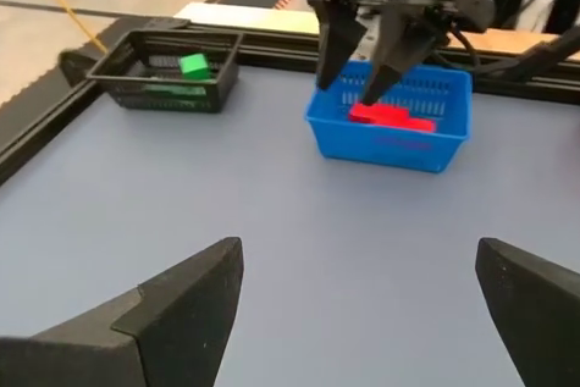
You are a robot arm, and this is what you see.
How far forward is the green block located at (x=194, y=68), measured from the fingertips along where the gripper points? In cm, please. 40.1 cm along the approach axis.
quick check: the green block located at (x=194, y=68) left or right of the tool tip Left for the green block located at (x=194, y=68).
